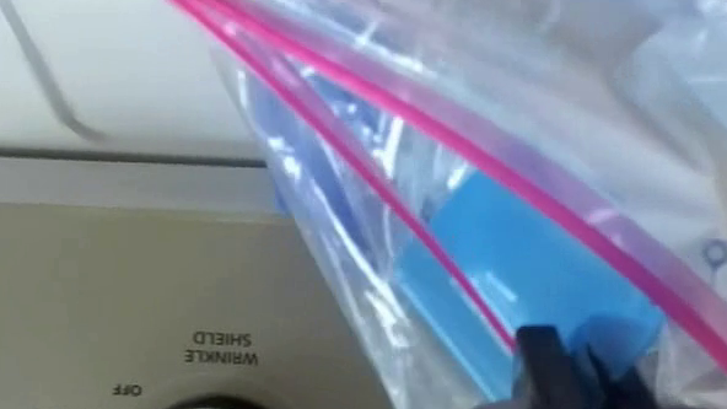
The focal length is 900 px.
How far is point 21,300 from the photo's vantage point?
345mm

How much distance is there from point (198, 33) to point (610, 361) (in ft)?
0.636

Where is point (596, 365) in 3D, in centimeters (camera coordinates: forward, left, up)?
(15.1, -4.0, -2.7)

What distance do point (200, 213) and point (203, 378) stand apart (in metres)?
0.062

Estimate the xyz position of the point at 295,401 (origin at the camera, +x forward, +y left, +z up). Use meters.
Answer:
(0.330, 0.025, -0.073)

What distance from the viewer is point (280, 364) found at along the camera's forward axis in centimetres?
33.2

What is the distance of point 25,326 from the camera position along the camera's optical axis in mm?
343

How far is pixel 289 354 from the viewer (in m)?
0.333

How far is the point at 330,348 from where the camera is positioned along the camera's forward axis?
1.087ft

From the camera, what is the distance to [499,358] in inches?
6.89

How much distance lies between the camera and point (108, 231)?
0.345 m

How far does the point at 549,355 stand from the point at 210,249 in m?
0.209

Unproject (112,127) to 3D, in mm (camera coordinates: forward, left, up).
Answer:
(343, 93, 28)

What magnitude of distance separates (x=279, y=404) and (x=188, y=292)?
0.177 feet

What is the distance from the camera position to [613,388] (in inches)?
5.60

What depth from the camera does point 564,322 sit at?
165 mm
